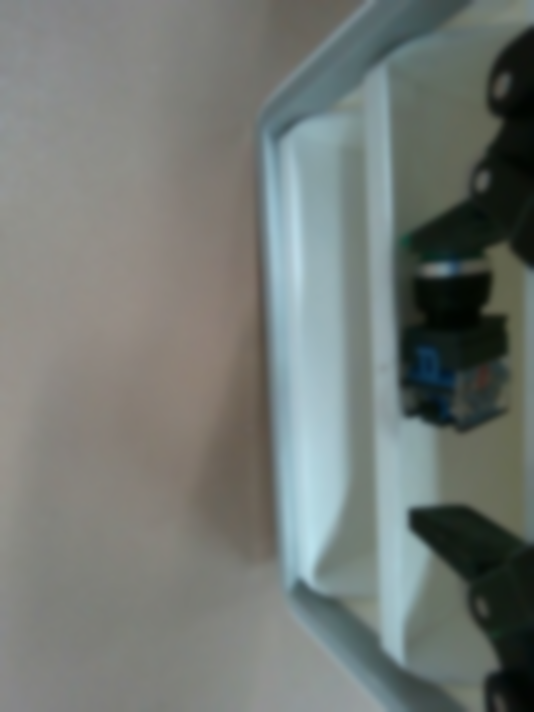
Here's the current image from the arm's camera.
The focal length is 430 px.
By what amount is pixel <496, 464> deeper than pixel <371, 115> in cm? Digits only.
3.9

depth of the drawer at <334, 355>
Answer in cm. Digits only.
24.5

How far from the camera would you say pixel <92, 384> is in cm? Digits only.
20.4

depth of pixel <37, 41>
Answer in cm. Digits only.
18.1

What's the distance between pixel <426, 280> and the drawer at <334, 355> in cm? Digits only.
9.0

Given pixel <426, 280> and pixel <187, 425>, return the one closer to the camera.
pixel <426, 280>

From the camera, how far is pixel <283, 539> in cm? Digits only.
24.8

